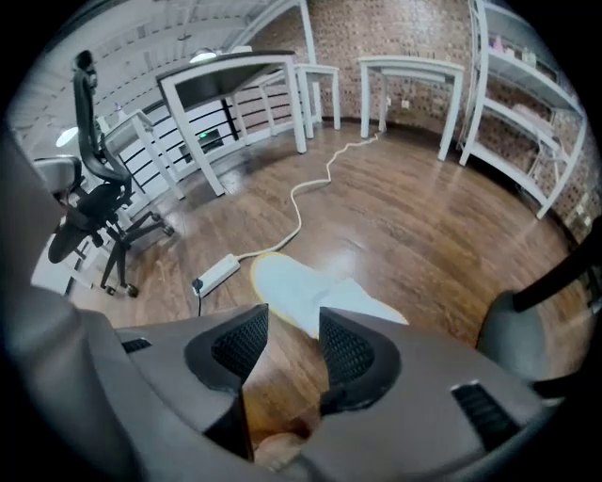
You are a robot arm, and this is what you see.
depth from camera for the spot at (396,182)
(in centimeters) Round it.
Roughly 63 cm.
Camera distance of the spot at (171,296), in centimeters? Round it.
Roughly 42 cm.
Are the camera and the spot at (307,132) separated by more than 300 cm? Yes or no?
No.
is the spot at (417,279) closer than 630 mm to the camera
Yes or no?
Yes.
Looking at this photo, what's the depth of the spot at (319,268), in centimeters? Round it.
Roughly 42 cm.
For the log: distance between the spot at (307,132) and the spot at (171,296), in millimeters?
Roughly 1713 mm.
